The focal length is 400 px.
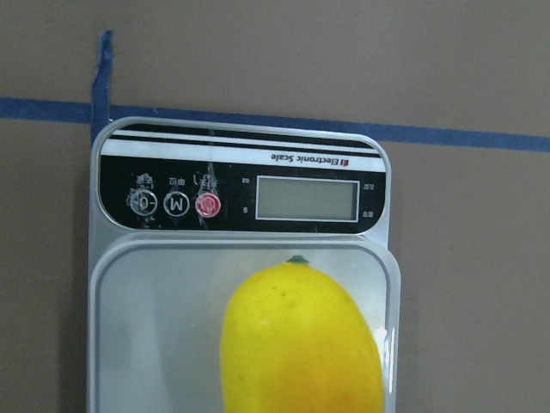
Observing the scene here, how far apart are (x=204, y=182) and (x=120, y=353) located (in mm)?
85

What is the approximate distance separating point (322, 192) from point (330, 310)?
0.222ft

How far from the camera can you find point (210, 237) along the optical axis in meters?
0.189

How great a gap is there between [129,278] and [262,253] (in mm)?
60

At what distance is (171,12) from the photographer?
0.201 metres

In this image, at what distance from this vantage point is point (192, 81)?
0.673 feet

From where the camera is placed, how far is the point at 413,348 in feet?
0.806

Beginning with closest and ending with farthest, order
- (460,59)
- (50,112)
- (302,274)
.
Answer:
(302,274), (50,112), (460,59)

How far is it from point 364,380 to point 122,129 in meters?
0.150

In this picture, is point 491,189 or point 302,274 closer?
point 302,274

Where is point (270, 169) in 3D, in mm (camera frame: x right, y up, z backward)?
(-2, 19, -200)

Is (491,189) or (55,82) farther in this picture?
(491,189)

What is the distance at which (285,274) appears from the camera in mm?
171

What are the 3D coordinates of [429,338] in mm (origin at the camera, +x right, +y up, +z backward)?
(96, -81, -247)

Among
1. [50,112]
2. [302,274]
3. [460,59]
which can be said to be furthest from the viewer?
[460,59]

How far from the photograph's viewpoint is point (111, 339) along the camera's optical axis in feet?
0.571

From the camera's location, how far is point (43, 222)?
0.194 meters

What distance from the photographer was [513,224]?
0.842ft

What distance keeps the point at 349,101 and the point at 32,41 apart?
0.532 feet

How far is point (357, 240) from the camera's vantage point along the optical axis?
204 mm

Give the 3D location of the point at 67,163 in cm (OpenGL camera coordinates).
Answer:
(-10.1, 2.2, -19.5)

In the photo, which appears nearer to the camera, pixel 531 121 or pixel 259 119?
pixel 259 119

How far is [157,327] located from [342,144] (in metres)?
0.127
